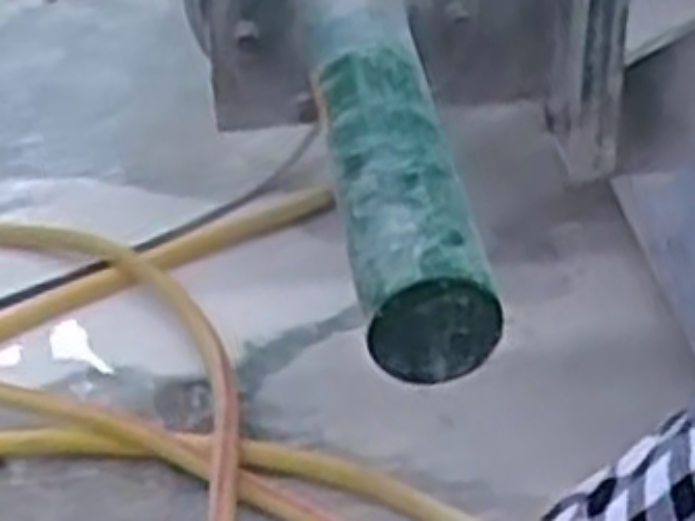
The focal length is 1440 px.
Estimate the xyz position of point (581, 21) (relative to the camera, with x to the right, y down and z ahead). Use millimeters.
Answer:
(194, -197, 1173)

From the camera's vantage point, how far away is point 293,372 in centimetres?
180.1

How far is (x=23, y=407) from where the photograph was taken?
1.718 meters

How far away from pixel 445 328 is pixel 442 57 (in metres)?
0.419

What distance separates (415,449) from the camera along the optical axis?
170.5 centimetres

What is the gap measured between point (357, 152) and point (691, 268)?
0.784m

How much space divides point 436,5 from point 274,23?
0.458ft

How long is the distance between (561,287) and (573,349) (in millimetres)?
124

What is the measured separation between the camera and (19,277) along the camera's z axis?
1985 millimetres

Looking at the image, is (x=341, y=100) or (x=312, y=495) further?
(x=312, y=495)

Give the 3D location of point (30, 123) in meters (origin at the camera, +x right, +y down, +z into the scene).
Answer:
(-0.482, -0.209, 2.191)

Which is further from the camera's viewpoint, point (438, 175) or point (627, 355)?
point (627, 355)

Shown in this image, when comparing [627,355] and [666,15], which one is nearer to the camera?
[666,15]

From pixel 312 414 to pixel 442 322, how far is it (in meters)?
0.871

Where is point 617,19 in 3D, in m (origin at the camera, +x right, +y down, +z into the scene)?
(0.222, -0.198, 1.168)

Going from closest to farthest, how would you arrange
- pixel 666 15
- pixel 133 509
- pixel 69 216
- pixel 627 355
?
pixel 666 15 < pixel 133 509 < pixel 627 355 < pixel 69 216

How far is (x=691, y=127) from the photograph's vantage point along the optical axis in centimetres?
131.3

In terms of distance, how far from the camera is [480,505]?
5.398 feet

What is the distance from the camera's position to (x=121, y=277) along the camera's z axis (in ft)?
6.373

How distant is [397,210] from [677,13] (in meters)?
0.421

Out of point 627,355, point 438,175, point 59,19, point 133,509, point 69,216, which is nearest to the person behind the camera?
point 438,175

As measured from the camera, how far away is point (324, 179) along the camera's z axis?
209.8cm

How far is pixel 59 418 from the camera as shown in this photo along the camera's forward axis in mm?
1714
